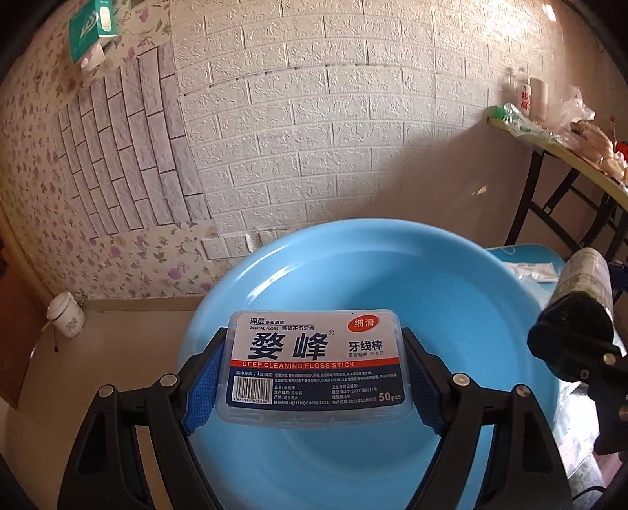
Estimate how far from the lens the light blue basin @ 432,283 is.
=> 21.0 cm.
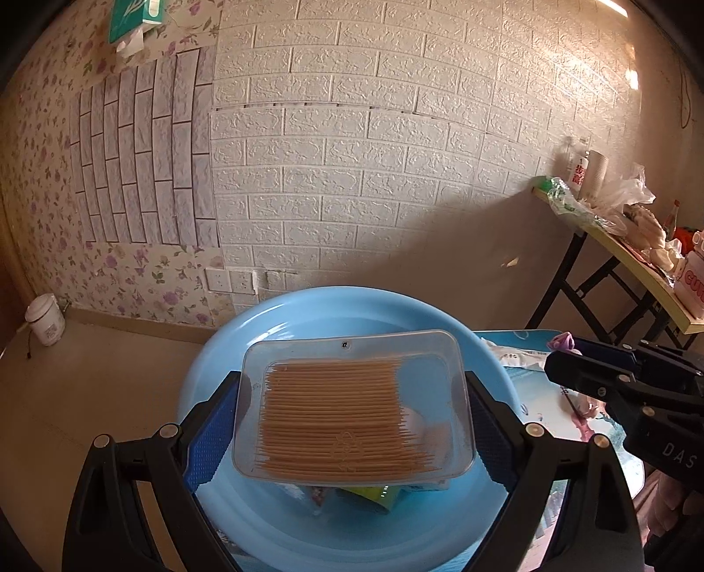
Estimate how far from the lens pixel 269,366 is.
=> 10.5 cm.
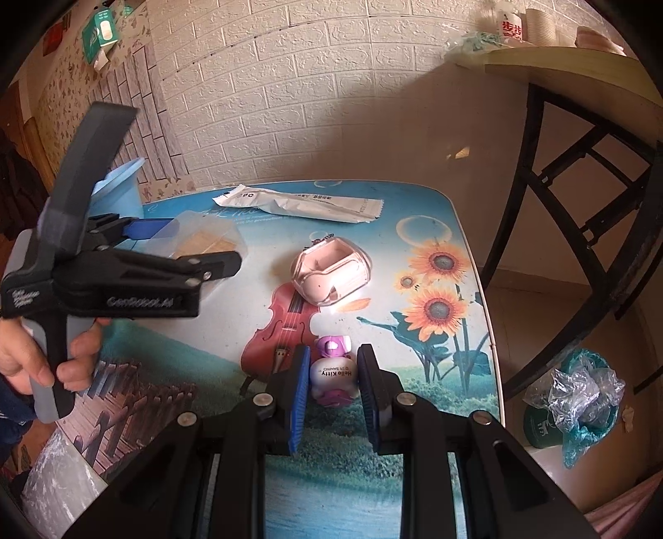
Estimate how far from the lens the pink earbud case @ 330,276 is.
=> 14.1 cm.
